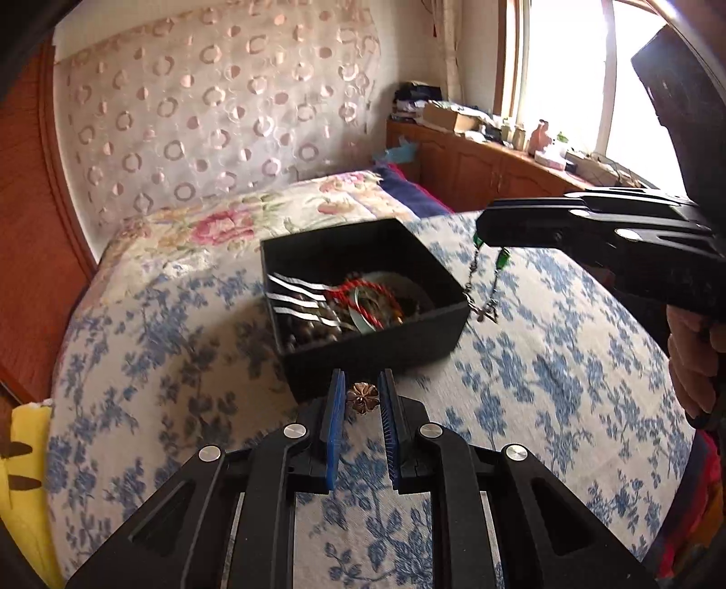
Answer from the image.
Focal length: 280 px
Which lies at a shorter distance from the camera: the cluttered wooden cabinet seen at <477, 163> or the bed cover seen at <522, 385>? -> bed cover
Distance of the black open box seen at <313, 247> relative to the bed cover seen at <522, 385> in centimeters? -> 21.3
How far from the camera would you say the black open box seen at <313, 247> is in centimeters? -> 24.3
